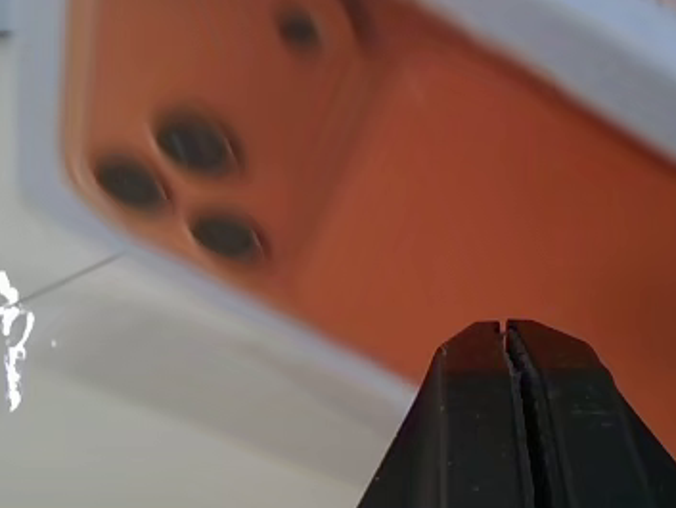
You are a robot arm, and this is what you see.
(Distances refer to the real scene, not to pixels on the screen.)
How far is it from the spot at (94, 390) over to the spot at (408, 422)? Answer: A straight line from the spot at (94, 390) to the spot at (408, 422) would be 18.9 centimeters long.
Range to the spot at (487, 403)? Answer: The distance from the camera to the spot at (487, 403) is 6.9 centimeters.
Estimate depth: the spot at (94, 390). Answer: The z-distance from the camera to the spot at (94, 390) is 24.1 centimeters.
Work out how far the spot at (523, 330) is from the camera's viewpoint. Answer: Relative to the camera, the spot at (523, 330) sits at a depth of 8.6 centimeters.
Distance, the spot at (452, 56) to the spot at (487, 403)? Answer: The spot at (452, 56) and the spot at (487, 403) sit about 6.0 centimeters from each other.
